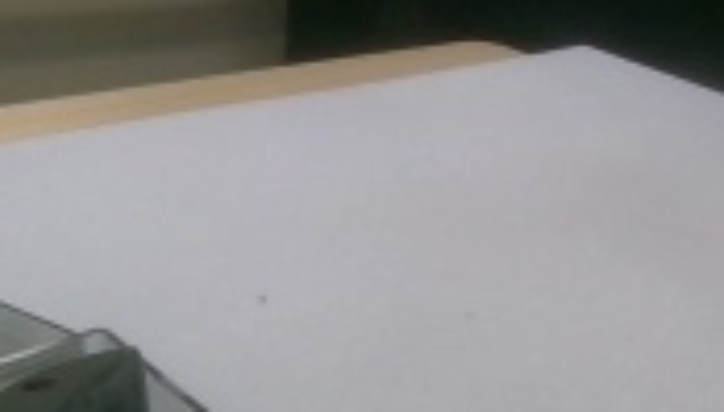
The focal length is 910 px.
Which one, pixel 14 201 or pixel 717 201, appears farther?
pixel 717 201

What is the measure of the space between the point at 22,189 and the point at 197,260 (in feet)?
0.30

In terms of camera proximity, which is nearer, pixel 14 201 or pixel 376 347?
pixel 376 347

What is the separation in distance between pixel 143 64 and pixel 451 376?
1.44 m

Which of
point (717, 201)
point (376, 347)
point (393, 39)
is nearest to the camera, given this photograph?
point (376, 347)

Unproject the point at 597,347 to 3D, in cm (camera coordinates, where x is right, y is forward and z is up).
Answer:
(8.4, 31.2, -5.0)

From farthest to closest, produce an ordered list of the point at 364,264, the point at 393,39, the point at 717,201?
the point at 393,39 > the point at 717,201 > the point at 364,264

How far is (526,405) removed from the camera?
0.908 feet

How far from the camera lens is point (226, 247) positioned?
0.36m

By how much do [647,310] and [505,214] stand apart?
93mm

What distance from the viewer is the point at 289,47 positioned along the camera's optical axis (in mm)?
1723

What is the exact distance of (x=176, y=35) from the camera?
1663mm

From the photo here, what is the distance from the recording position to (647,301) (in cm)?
34.4

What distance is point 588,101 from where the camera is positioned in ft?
1.89

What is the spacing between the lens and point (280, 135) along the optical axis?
1.562 feet

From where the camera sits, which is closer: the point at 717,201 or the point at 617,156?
the point at 717,201

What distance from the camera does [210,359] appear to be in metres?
0.29

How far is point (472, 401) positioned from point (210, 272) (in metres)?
0.12

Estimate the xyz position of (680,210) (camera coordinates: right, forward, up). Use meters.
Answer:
(0.156, 0.430, -0.001)

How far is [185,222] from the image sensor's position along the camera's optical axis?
377 mm

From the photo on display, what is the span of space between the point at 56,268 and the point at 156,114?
0.20m

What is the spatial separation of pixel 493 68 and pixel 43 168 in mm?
323

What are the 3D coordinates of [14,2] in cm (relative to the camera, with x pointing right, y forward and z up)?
(-51.5, 149.3, 30.0)
